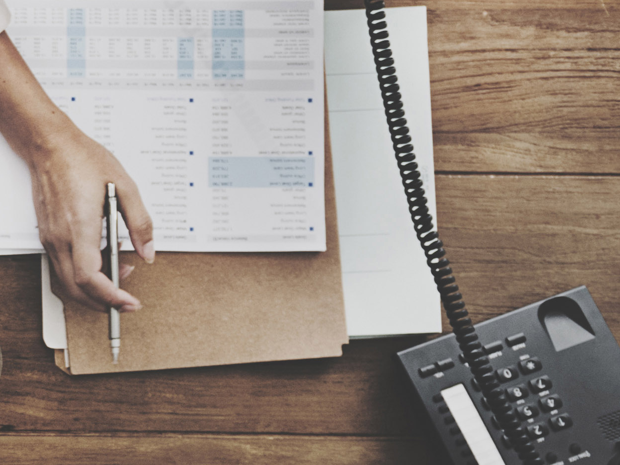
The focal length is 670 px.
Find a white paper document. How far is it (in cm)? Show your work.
Position in the image: (363, 182)
Endpoints: (349, 331), (424, 10)
Span in the image = √((424 - 349)² + (331 - 10)²) = 330 px
Actual span ≈ 26.5 cm
Distance from the camera = focal length × actual span / span in the image = 670 × 26.5 / 330 = 53.8 cm
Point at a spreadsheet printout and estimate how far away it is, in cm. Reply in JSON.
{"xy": [168, 114], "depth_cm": 53.8}
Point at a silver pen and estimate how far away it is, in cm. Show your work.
Position in the image: (112, 267)
Endpoints: (110, 183), (116, 363)
Span in the image = √((116 - 110)² + (363 - 183)²) = 180 px
Actual span ≈ 13.9 cm
Distance from the camera = focal length × actual span / span in the image = 670 × 13.9 / 180 = 51.7 cm
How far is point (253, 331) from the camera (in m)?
0.53
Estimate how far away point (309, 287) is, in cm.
53.7
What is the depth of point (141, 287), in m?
0.54
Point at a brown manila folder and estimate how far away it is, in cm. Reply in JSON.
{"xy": [215, 283], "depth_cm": 53.5}
